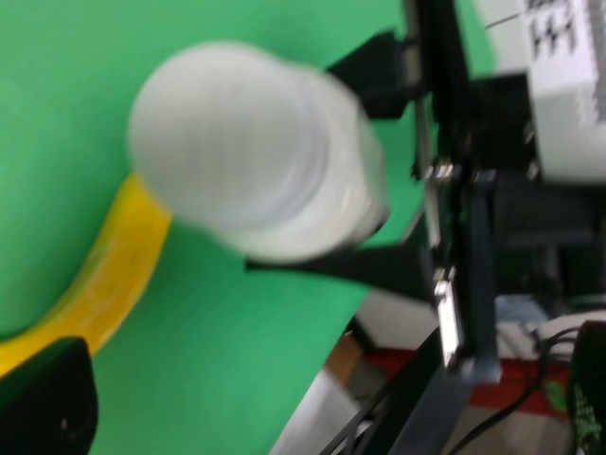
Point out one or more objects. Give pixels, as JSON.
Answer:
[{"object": "blurred cap", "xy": [251, 153]}]

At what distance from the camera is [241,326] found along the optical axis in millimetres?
414

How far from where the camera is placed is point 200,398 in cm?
38.4

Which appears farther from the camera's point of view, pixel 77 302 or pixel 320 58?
pixel 320 58

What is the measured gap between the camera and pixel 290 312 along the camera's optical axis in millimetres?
449

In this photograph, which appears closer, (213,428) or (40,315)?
(40,315)

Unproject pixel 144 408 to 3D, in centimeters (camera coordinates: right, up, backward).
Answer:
(-9.7, -11.3, -35.6)

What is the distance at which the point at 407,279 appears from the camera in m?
0.215

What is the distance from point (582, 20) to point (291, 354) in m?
0.433

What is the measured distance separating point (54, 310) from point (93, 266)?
30 millimetres

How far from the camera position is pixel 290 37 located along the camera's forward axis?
0.451 meters

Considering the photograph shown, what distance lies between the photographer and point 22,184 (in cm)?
31.3

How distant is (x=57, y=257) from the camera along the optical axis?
0.322 metres

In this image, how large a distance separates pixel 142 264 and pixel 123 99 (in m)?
0.105

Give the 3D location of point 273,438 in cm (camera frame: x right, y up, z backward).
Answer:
(-2.1, -15.8, -42.8)

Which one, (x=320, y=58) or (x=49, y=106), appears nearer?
(x=49, y=106)

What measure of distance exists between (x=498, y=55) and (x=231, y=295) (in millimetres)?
463

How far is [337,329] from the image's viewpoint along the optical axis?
48.7 cm
